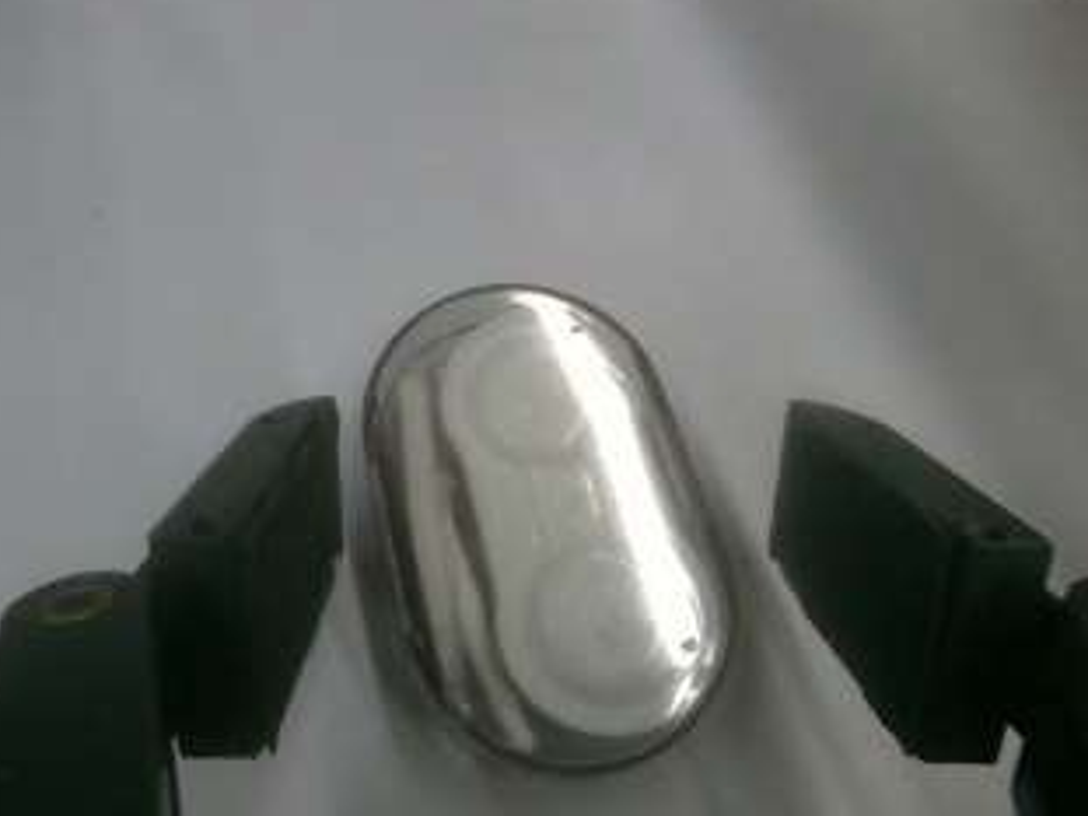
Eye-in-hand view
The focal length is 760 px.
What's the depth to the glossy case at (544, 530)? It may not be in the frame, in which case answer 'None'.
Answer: 9.4 centimetres.
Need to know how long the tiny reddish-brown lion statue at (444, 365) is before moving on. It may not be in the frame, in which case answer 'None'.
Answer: None
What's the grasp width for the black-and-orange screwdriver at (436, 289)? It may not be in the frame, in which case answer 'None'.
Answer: None
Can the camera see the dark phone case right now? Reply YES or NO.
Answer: NO.
